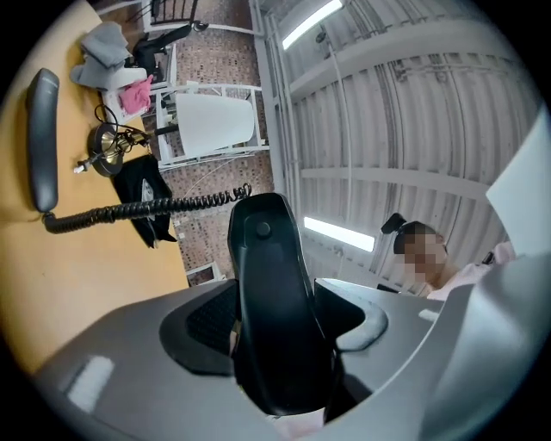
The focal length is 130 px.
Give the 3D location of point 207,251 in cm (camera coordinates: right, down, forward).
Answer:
(-128.0, 67.1, 229.4)

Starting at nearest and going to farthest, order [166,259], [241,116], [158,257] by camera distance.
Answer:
1. [241,116]
2. [158,257]
3. [166,259]

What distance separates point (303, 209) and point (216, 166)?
2111 millimetres

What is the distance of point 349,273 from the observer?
2231 mm

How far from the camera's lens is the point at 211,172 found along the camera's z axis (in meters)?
2.037

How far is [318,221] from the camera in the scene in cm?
195.5

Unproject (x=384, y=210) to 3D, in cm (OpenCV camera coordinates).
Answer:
(158.7, -9.6, 151.4)

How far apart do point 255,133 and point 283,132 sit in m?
0.804

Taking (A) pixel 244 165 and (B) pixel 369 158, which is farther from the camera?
(A) pixel 244 165

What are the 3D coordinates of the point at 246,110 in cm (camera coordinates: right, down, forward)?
(-6.3, -25.1, 25.0)

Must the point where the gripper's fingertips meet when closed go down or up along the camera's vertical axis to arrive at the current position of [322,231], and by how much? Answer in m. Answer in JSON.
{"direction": "down", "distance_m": 0.165}

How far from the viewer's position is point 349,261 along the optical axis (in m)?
2.275

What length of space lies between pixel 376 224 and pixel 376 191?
501mm

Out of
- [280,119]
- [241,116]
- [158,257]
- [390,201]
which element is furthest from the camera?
[280,119]

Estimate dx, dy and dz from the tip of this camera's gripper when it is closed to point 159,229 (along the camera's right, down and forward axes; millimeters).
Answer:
(-428, -8, 276)

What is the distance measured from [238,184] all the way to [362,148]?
7.014 feet

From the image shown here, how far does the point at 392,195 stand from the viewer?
4.474 feet

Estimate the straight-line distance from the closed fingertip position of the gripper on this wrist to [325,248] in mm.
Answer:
3049

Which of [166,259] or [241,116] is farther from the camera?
[166,259]

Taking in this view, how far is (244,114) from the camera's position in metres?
0.251

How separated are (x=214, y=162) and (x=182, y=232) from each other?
53.62 inches

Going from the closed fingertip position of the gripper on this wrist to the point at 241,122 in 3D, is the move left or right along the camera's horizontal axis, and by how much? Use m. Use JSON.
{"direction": "left", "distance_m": 0.083}

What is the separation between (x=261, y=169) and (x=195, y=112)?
243.8cm

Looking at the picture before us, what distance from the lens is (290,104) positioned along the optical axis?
1843mm

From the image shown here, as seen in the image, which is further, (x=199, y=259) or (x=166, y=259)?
(x=199, y=259)

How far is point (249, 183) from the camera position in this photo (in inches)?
96.05

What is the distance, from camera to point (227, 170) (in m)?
2.177
